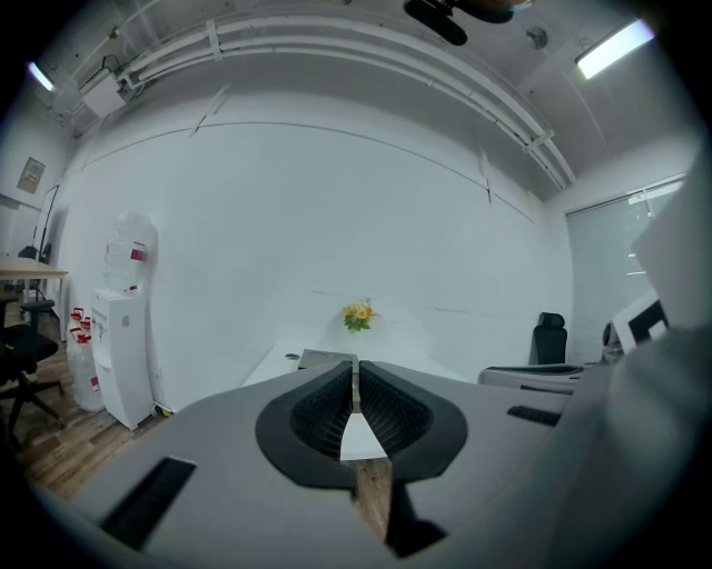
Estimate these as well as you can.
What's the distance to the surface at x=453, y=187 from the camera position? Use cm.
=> 107cm.
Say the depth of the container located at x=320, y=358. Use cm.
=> 63cm.
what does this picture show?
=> a wide-angle view past a grey gripper into a white-walled office with a table, flowers and a water cooler.
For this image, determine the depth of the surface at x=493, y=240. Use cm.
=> 112cm.
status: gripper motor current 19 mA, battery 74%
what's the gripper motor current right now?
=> 19 mA
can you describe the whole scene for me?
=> it's a fisheye view of a bright room with plain white walls, a wood-look floor and pipes running along the ceiling. a grey gripper fills the bottom of the view, with a white table and some yellow flowers beyond it. there's a water dispenser and a desk with a black chair on the left, and another black chair and a glass panel on the right.
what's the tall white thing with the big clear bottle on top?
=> a water dispenser
